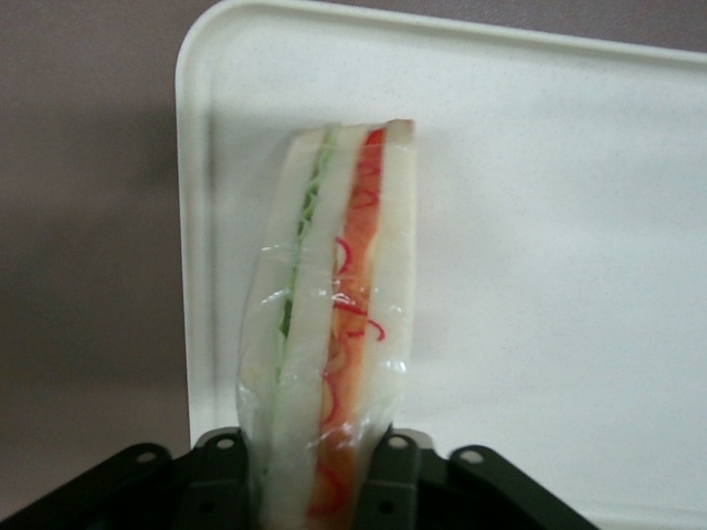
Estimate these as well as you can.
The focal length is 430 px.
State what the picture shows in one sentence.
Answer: The picture shows a plastic-wrapped sandwich on a white tray, with a black gripper at its lower end.
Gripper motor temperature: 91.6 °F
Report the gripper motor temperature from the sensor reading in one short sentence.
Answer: The gripper motor temperature is 91.6 °F.
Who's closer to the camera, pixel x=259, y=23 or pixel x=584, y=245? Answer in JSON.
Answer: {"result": "pixel x=259, y=23"}
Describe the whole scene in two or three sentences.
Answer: A sandwich in clear plastic wrapping lies on a white tray with a raised rim, showing layers of white bread with green and orange-red fillings. The tray rests on a plain brownish-grey surface. Two black gripper jaws reach in from the bottom edge, on either side of the sandwich.
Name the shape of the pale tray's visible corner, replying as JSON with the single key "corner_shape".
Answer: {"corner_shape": "rounded"}
